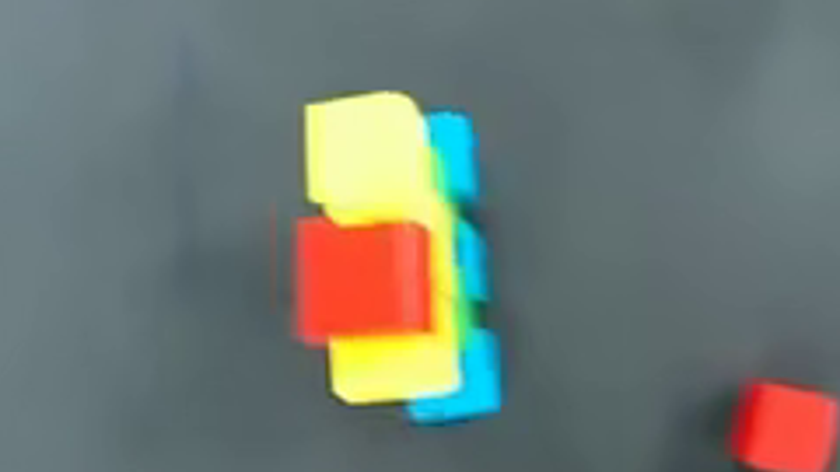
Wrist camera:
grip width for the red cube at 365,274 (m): 0.03
